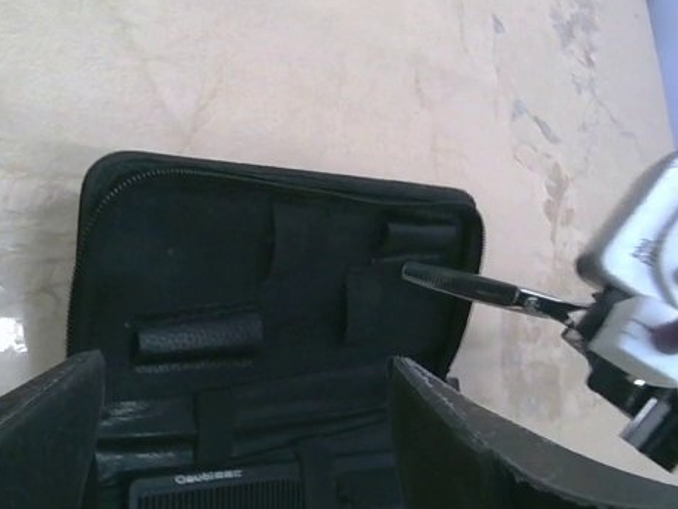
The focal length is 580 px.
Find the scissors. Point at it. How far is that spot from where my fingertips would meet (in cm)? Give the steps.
Where the fingertips would meet: at (243, 376), depth ≈ 14.8 cm
Scissors: at (462, 284), depth ≈ 28.9 cm
Ahead = object depth − fingertip depth = 28.9 − 14.8 = 14.1 cm
Right of the fingertips ≈ 10.2 cm
Down from the fingertips ≈ -2.3 cm
Straight-line distance = √(ahead² + right² + down²) = √(14.1² + 10.2² + (-2.3)²) = 17.6 cm
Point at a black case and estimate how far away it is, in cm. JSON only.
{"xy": [244, 304], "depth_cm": 23.6}
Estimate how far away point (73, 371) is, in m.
0.128
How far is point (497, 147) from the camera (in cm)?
42.3
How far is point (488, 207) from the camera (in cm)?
40.3
